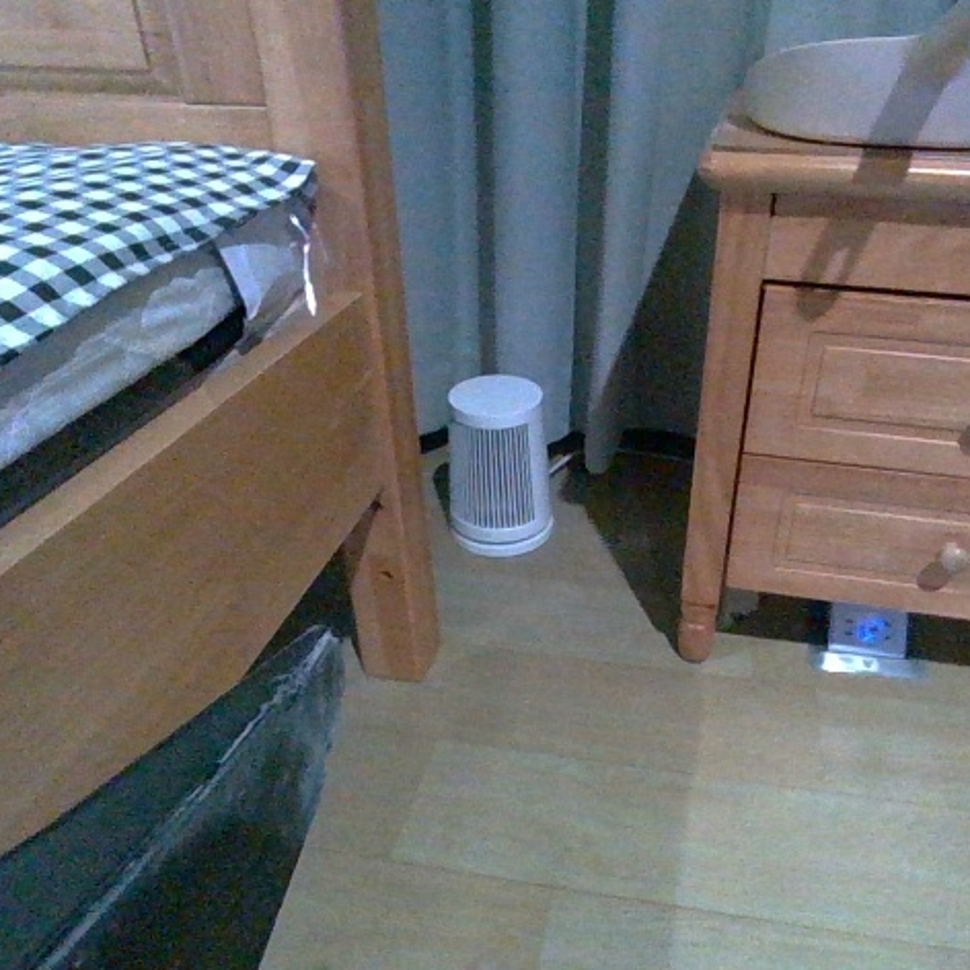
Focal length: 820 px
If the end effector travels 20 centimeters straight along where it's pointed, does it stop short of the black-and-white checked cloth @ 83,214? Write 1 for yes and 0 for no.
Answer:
1
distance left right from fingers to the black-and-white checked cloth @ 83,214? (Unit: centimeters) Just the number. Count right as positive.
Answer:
-24.0
